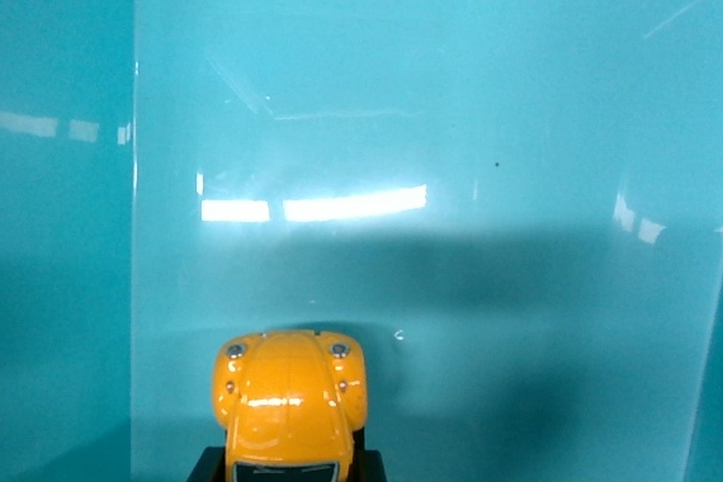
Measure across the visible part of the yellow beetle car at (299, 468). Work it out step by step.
Real size ≈ 3.5 cm
Opposite edges: (226, 468), (349, 468)
Size in the image = 349 - 226 = 123 px
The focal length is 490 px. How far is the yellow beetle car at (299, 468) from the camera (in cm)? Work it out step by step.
Distance = focal length × real size / size in the image = 490 × 3.5 / 123 = 13.9 cm
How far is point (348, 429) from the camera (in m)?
0.147
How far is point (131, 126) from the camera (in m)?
0.190
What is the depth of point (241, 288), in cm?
19.7
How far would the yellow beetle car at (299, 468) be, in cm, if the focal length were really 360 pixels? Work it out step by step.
Distance = focal length × real size / size in the image = 360 × 3.5 / 123 = 10.2 cm
